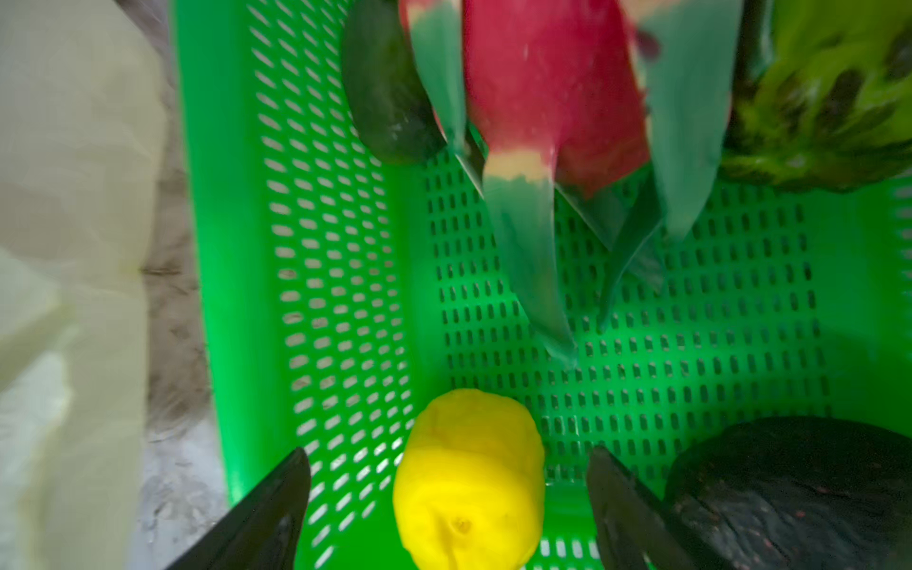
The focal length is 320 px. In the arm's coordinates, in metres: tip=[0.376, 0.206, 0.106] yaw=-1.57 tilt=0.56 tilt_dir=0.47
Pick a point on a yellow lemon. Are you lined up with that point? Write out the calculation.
Yellow lemon: at (469, 483)
Where the gripper would land: (475, 409)
Gap right in the image ≈ 0.002 m
Gap up in the image ≈ -0.018 m
Image right, in the arm's axes = (cos(yaw), sin(yaw)) = (cos(-1.57), sin(-1.57)) = (0.001, -1.000)
Image up, in the arm's axes = (-sin(yaw), cos(yaw)) = (1.000, 0.001)
Move = gap right × image right + gap up × image up = 0.002 × (0.001, -1.000) + (-0.018) × (1.000, 0.001) = (-0.018, -0.002) m
Goal = tip + move = (0.376, 0.206) + (-0.018, -0.002) = (0.358, 0.204) m
Distance to move = √((-0.018)² + (-0.002)²) = 0.018 m
Lined up (within 0.02 m)? 0.018 < 0.02, so yes
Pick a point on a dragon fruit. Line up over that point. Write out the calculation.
Dragon fruit: at (547, 89)
Where the gripper would land: (475, 409)
Gap right in the image ≈ 0.030 m
Gap up in the image ≈ 0.097 m
Image right, in the arm's axes = (cos(yaw), sin(yaw)) = (cos(-1.57), sin(-1.57)) = (0.001, -1.000)
Image up, in the arm's axes = (-sin(yaw), cos(yaw)) = (1.000, 0.001)
Move = gap right × image right + gap up × image up = 0.030 × (0.001, -1.000) + 0.097 × (1.000, 0.001) = (0.097, -0.030) m
Goal = tip + move = (0.376, 0.206) + (0.097, -0.030) = (0.473, 0.176) m
Distance to move = √(0.097² + (-0.030)²) = 0.102 m
Lined up before moving (within 0.02 m)? 0.102 ≥ 0.02, so no
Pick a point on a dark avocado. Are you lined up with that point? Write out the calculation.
Dark avocado: at (799, 488)
Where the gripper would land: (475, 409)
Gap right in the image ≈ 0.109 m
Gap up in the image ≈ -0.012 m
Image right, in the arm's axes = (cos(yaw), sin(yaw)) = (cos(-1.57), sin(-1.57)) = (0.001, -1.000)
Image up, in the arm's axes = (-sin(yaw), cos(yaw)) = (1.000, 0.001)
Move = gap right × image right + gap up × image up = 0.109 × (0.001, -1.000) + (-0.012) × (1.000, 0.001) = (-0.012, -0.109) m
Goal = tip + move = (0.376, 0.206) + (-0.012, -0.109) = (0.364, 0.097) m
Distance to move = √((-0.012)² + (-0.109)²) = 0.110 m
Lined up (within 0.02 m)? 0.110 ≥ 0.02, so no
